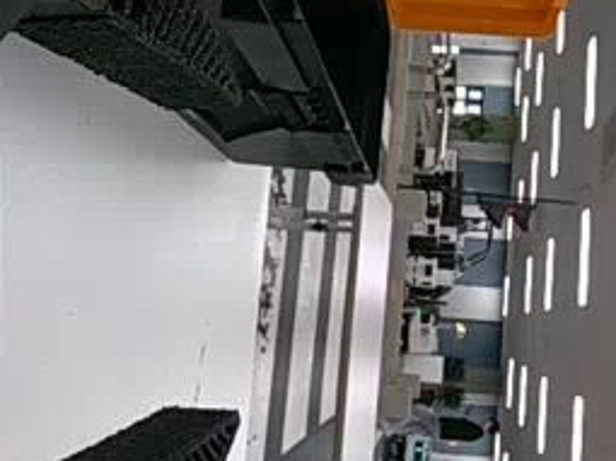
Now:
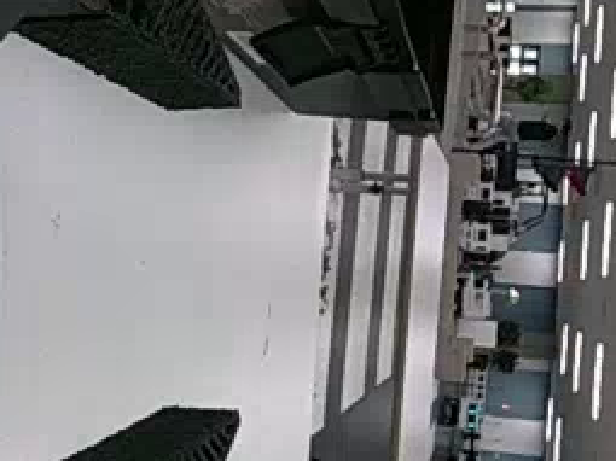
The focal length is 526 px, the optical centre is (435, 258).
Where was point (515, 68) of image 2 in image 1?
[460, 108]
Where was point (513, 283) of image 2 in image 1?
[459, 318]
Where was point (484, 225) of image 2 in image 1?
[430, 260]
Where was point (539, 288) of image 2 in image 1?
[485, 323]
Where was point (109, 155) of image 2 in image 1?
[42, 209]
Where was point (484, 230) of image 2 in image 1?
[430, 265]
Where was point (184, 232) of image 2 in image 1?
[116, 281]
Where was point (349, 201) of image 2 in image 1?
[292, 238]
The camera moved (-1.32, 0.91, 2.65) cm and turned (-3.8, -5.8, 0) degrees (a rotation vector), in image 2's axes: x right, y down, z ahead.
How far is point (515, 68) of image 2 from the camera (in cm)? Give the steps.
Match in image 1: (460, 108)
Lens distortion: small
With the camera's turn undone = (460, 108) rotated by (3.8, 5.8, 0) degrees = (515, 68)
Shift in x = 515 - 515 = 0 px, too small to triangulate
Depth ≈ 1300.6 cm
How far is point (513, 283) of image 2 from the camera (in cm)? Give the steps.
Match in image 1: (459, 318)
Lens distortion: small
With the camera's turn undone = (459, 318) rotated by (3.8, 5.8, 0) degrees = (513, 283)
Shift in x = 513 - 513 = 0 px, too small to triangulate
Depth ≈ 1414.1 cm
